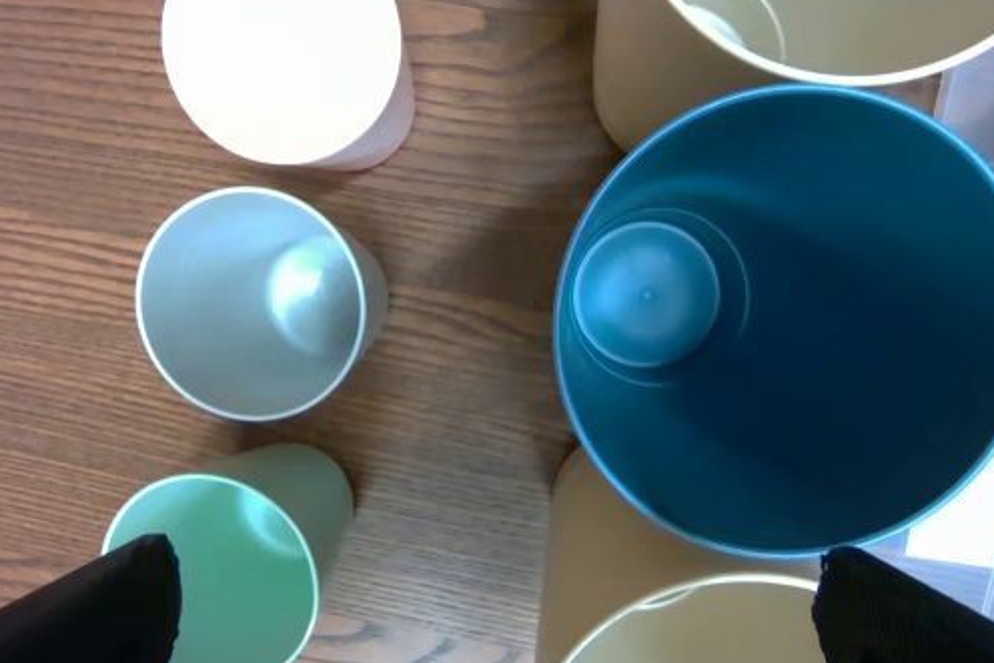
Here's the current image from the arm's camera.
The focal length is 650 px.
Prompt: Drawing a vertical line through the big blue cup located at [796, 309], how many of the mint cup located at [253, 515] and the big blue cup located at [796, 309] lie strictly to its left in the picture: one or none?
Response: one

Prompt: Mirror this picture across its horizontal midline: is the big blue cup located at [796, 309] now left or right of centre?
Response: right

